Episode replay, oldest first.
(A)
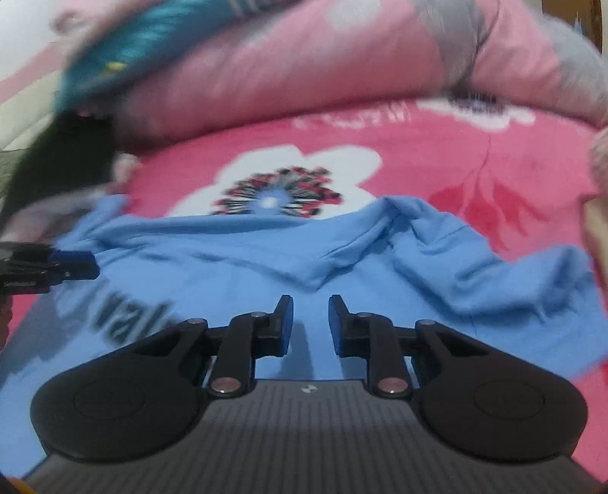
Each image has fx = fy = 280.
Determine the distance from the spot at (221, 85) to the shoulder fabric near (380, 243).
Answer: 0.358 m.
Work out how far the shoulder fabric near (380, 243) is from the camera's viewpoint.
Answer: 0.188 m.
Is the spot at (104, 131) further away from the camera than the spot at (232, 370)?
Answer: Yes.
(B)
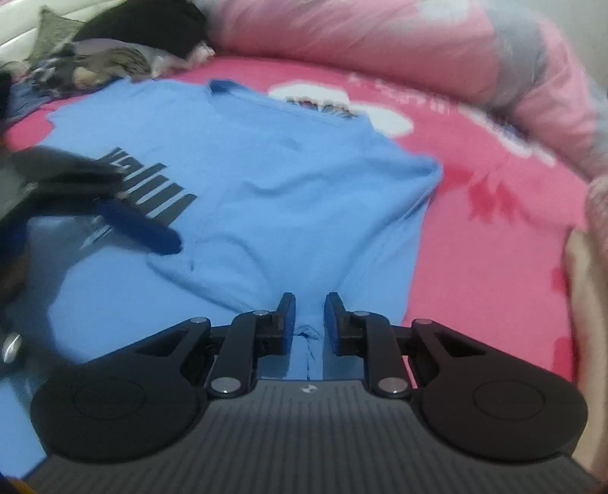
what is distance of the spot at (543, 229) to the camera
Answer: 0.213 m.
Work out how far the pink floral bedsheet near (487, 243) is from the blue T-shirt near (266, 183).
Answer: 0.175 m.
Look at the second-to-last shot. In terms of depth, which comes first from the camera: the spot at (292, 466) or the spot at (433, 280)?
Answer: The spot at (292, 466).
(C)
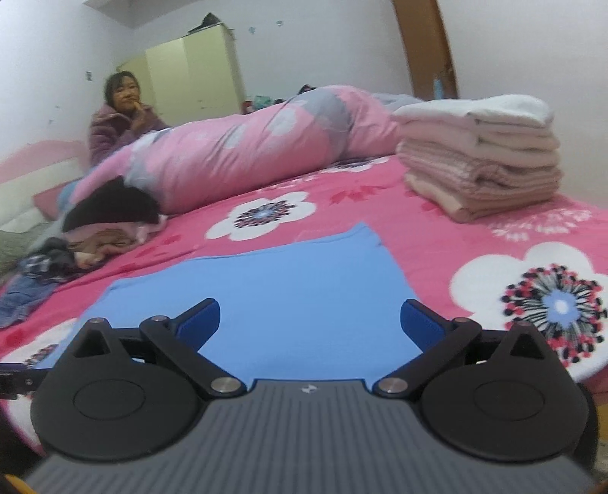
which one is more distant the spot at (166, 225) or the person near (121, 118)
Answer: The person near (121, 118).
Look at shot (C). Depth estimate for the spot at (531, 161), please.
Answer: 0.325 m.
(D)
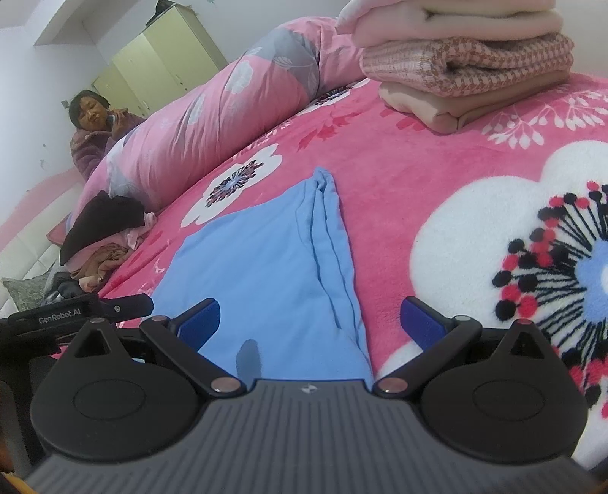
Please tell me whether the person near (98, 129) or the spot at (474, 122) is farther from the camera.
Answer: The person near (98, 129).
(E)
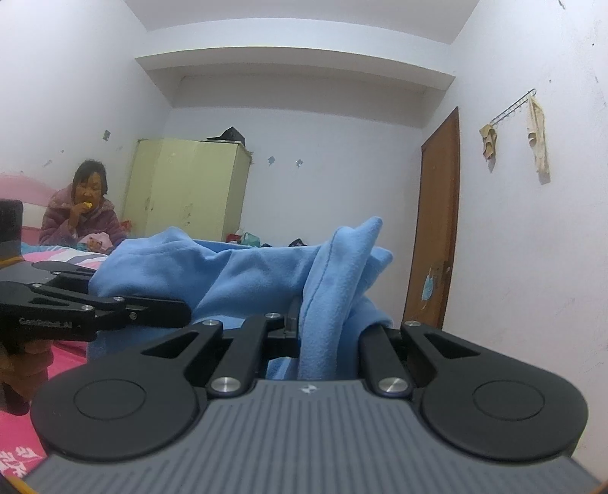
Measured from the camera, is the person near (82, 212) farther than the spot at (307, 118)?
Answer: No.
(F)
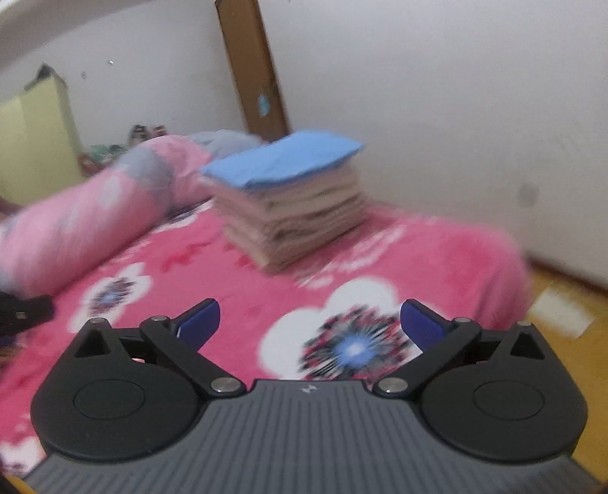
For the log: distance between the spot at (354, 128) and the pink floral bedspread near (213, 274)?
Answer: 1.291 m.
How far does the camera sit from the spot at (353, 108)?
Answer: 1.428 m.
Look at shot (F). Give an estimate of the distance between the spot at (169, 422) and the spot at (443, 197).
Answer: 1.382 m.
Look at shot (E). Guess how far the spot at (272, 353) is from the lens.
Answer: 0.089 m.
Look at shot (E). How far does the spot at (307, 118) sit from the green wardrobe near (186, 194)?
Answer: 1.378 m.
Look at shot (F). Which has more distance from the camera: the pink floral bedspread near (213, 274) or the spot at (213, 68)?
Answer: The spot at (213, 68).
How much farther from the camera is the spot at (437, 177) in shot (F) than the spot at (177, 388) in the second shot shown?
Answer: 1.155 m.
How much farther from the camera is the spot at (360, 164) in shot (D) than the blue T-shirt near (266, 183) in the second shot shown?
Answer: 0.111 m.
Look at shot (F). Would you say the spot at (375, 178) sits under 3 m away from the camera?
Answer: Yes.
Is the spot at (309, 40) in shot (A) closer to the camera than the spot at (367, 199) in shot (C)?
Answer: Yes.
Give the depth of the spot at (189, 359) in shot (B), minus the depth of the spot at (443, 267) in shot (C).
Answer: -0.223 m.
